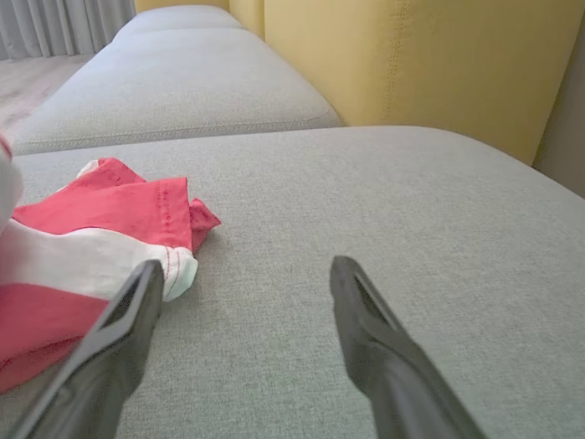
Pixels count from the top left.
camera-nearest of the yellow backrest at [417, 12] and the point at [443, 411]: the point at [443, 411]
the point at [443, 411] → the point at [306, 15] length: 41.1 inches
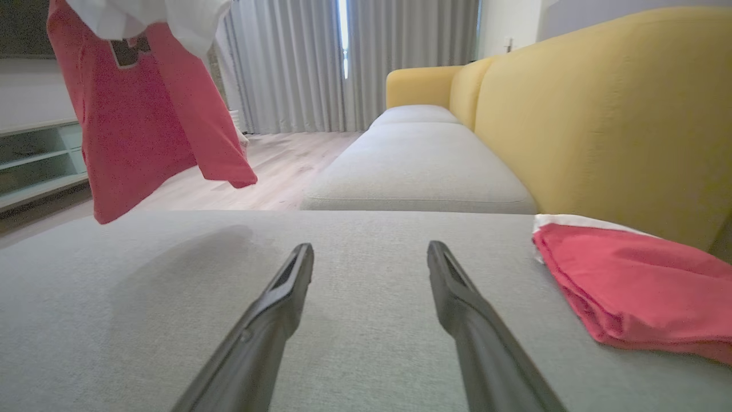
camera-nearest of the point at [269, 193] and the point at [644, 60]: the point at [644, 60]
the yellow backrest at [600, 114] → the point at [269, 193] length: 63.9 inches
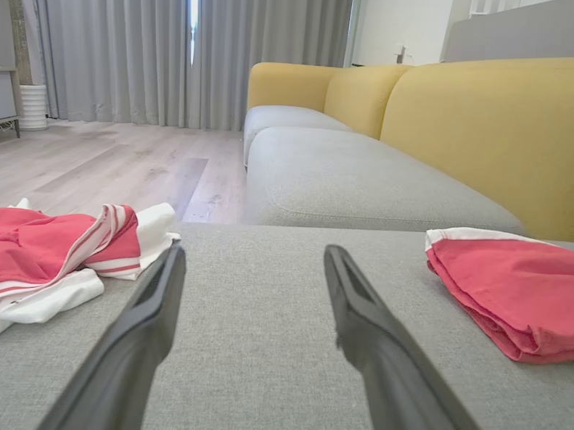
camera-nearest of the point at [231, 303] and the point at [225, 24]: the point at [231, 303]
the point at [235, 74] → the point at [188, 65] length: 18.7 inches
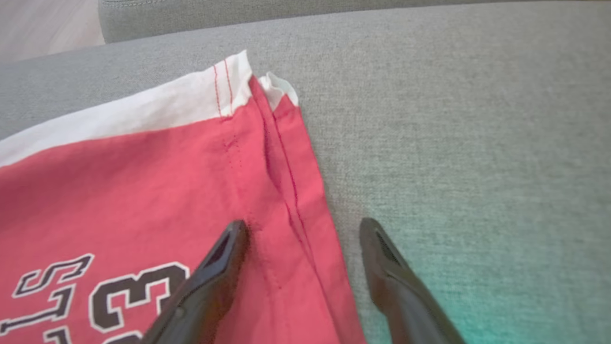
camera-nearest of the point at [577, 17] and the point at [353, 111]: the point at [353, 111]
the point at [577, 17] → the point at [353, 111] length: 5.2 inches
